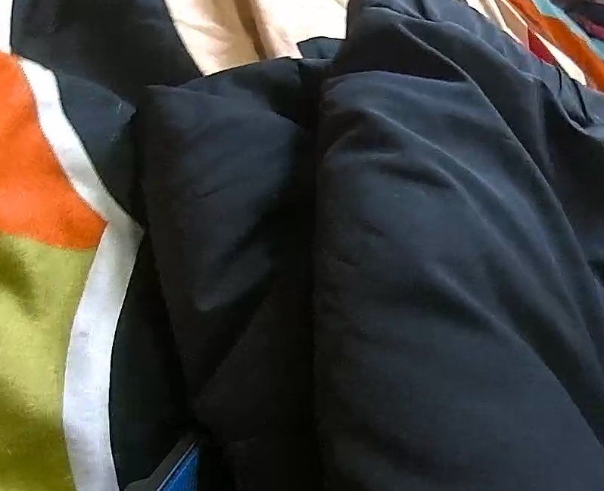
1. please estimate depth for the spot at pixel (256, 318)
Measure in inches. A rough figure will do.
4 in.
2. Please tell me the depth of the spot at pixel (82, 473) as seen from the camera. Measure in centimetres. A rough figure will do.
It's about 10 cm away.
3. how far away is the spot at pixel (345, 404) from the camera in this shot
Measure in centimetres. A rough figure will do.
Approximately 8 cm.
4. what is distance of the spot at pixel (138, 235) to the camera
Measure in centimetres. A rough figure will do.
13 cm, roughly.
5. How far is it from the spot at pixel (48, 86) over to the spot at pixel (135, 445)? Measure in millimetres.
The distance is about 118 mm.
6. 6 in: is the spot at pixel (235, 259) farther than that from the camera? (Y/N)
N.
